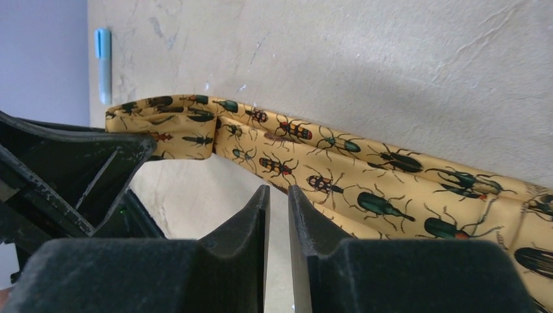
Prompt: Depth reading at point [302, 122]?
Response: 7.5 in

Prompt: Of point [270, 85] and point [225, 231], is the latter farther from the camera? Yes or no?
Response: no

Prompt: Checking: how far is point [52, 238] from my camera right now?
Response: 5.9 in

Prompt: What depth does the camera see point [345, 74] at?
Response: 6.6 in

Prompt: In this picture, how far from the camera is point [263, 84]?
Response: 8.6 in

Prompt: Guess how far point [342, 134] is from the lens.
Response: 6.6 in

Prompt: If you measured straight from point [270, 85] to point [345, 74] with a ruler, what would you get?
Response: 2.6 in

